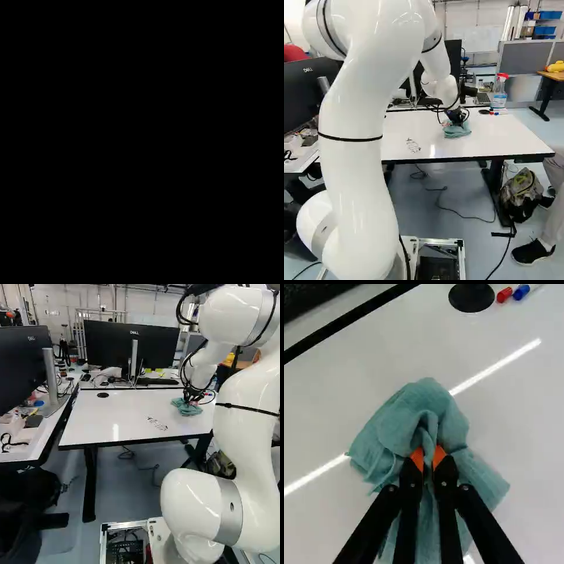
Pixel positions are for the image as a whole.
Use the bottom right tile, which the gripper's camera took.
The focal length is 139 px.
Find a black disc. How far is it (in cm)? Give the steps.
Pixel: (471, 297)
Opposite edges: (448, 298), (494, 298)
Apparent span = 494 - 448 = 46 px
True span: about 9.0 cm
Distance = focal length * true span / apparent span = 139 * 9.0 / 46 = 27.2 cm
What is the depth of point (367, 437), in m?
0.200
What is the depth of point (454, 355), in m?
0.247
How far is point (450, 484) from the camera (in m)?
0.128
